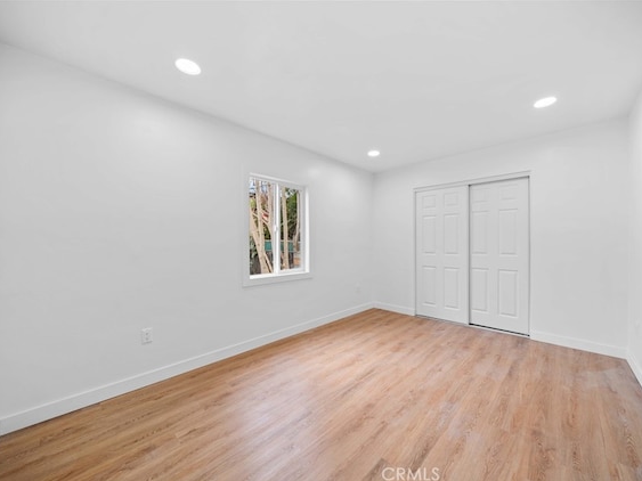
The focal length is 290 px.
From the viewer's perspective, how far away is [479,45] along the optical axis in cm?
172

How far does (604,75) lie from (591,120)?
0.98 m

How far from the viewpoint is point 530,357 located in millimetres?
2724

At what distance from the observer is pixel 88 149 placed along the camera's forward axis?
84.7 inches

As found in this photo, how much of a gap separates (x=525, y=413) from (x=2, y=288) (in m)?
3.41

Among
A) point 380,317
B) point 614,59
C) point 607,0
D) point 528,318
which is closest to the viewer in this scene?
point 607,0

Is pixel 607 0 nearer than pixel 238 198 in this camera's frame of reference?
Yes

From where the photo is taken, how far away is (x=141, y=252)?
2.40 m

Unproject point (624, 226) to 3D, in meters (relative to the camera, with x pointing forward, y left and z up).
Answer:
(2.66, -2.99, 0.14)

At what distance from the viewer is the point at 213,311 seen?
9.28 ft

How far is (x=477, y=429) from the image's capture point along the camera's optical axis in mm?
1713

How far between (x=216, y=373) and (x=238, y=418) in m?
0.78

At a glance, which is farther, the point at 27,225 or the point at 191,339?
the point at 191,339

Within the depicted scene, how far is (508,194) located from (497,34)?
2.36 meters

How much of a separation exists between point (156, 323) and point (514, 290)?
12.7ft

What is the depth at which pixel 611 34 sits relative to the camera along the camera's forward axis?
5.27 ft

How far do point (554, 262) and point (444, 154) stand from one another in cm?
189

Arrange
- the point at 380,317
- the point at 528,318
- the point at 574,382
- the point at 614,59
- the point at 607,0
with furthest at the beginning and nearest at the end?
the point at 380,317 > the point at 528,318 > the point at 574,382 > the point at 614,59 > the point at 607,0

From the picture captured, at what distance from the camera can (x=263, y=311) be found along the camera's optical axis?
3.25 meters

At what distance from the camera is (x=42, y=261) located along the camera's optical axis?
1978 mm

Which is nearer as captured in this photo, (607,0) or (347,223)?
(607,0)

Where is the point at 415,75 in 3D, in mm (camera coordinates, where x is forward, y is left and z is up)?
(2070, -702, 1210)

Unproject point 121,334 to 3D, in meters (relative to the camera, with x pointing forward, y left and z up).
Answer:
(2.29, 1.53, -0.73)
